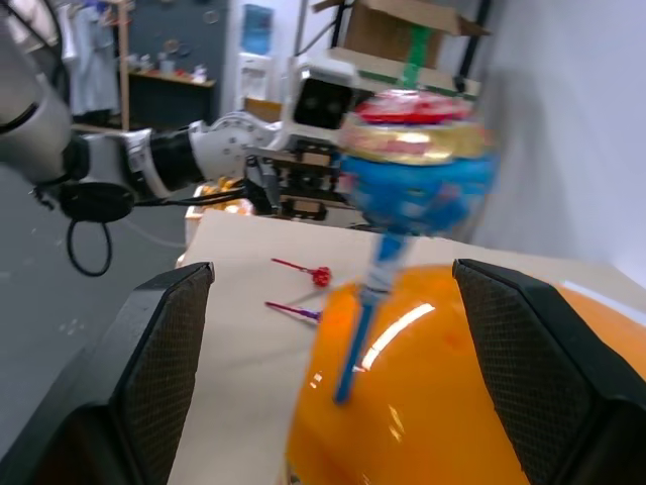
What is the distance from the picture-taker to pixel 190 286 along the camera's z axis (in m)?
0.08

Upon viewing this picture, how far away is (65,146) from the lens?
328 mm

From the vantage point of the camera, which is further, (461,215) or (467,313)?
(461,215)

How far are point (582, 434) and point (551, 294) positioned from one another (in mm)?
25

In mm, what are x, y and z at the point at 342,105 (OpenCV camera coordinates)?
(19, -98, 290)

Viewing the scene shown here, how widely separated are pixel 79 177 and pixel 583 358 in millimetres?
388

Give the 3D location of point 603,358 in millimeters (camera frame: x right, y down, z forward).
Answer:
(44, 18, 60)

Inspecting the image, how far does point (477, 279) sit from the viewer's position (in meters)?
0.09

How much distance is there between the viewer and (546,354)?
0.212 feet

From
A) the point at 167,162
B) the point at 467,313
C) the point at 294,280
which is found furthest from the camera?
the point at 294,280

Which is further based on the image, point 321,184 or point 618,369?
point 321,184

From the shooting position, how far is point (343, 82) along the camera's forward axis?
11.00 inches

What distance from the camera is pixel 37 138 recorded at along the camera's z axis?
29.8 centimetres

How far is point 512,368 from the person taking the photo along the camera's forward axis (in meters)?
0.07

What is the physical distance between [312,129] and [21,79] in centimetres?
20.1

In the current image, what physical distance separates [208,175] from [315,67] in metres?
0.17

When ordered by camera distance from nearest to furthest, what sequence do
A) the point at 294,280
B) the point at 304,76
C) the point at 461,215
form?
the point at 461,215 → the point at 304,76 → the point at 294,280

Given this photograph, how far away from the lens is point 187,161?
1.243 feet

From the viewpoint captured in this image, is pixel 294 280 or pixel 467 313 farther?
pixel 294 280

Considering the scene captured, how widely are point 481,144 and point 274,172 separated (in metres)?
0.20

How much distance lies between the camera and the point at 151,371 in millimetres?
64

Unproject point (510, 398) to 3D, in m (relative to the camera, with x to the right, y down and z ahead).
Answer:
(0.037, 0.030, 0.075)
